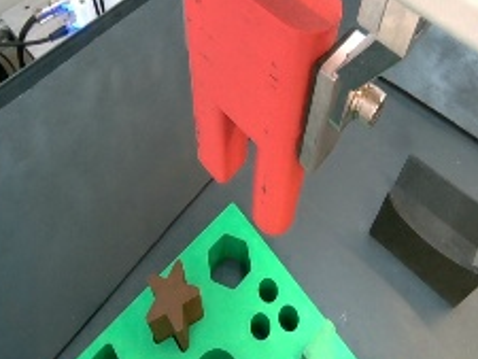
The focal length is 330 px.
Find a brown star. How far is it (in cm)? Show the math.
Pixel: (177, 304)
Edge pixels: (154, 304), (201, 307)
Size in pixels = √((201 - 154)² + (307 - 304)²) = 47 px
Actual size ≈ 4.8 cm
Distance from the camera = focal length · actual size / size in pixels = 330 · 4.8 / 47 = 33.7 cm
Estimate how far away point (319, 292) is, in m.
0.424
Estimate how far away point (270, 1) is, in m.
0.113
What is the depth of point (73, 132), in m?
0.396
